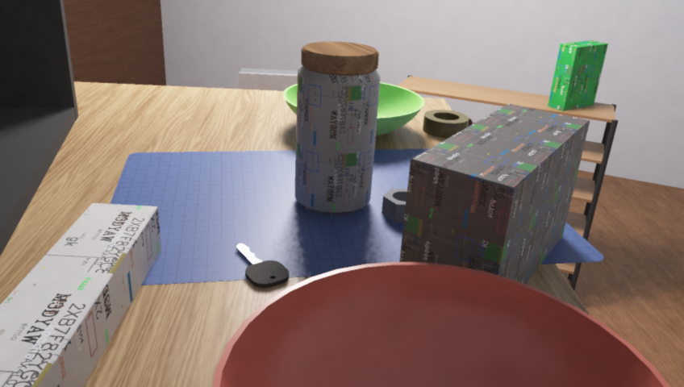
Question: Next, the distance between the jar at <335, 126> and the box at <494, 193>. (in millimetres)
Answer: roughly 171 mm

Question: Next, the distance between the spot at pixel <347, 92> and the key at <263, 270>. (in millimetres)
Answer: roughly 151 mm

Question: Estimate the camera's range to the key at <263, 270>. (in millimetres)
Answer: roughly 421 mm

